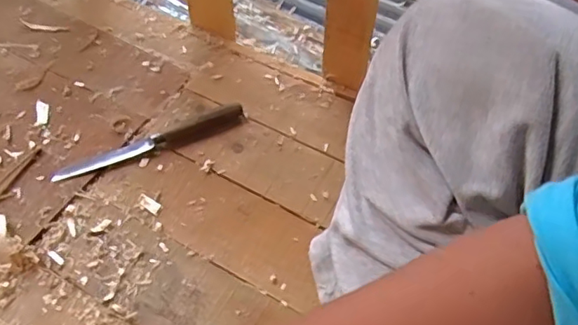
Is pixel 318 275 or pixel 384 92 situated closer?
pixel 384 92

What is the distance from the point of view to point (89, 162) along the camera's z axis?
60.6 cm

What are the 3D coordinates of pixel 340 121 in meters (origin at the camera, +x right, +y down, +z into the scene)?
(0.060, -0.048, 0.651)

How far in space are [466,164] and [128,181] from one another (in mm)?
355

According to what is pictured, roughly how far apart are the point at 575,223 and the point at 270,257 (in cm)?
33.9

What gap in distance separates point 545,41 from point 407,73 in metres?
0.101

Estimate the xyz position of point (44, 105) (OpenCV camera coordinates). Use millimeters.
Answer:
(-284, -66, 649)

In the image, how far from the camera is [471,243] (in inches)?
11.55

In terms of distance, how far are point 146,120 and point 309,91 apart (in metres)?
0.194

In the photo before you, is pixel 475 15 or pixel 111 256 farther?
pixel 111 256

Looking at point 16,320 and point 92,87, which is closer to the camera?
point 16,320

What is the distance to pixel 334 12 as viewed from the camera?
0.592 meters

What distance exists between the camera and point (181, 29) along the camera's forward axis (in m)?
0.734

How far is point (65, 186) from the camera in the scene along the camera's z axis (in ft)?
1.918

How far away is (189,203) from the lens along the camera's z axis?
0.582 metres

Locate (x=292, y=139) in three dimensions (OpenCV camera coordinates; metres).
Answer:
(0.004, -0.026, 0.626)

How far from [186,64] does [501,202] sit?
44.1 cm

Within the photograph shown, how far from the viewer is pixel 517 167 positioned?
39.2 cm

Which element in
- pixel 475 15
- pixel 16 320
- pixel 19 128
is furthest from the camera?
pixel 19 128

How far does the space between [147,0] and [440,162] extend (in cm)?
114.1

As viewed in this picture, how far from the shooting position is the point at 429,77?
0.434 metres

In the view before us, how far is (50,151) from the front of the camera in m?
0.612

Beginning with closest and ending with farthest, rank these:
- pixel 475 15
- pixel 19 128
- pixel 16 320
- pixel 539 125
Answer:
pixel 539 125, pixel 475 15, pixel 16 320, pixel 19 128
